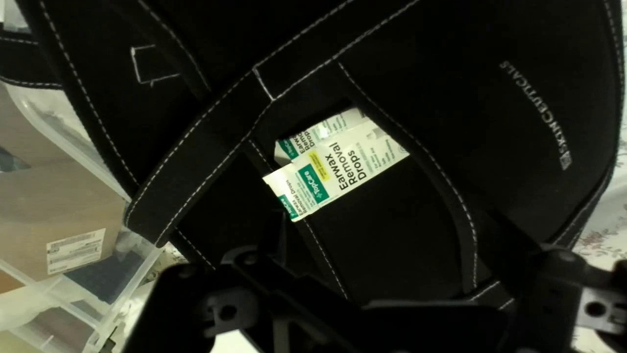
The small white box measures 4 centimeters across.
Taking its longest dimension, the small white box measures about 9 centimeters.
